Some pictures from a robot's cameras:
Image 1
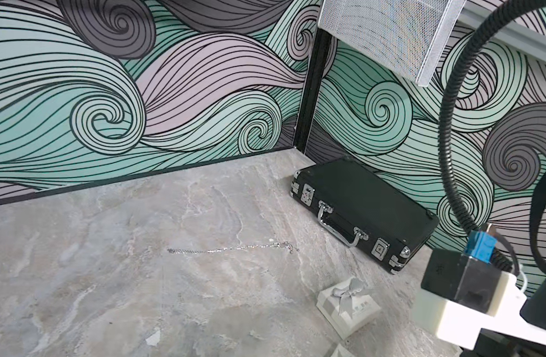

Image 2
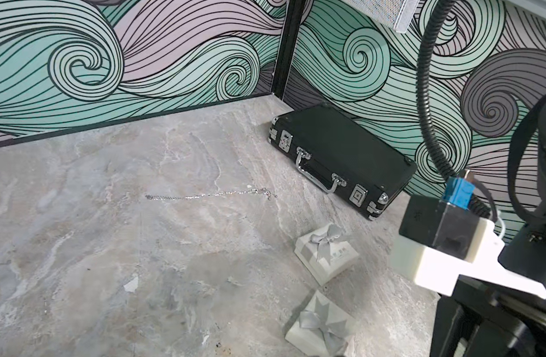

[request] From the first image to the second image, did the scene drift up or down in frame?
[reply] Up
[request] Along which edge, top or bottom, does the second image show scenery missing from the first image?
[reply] Bottom
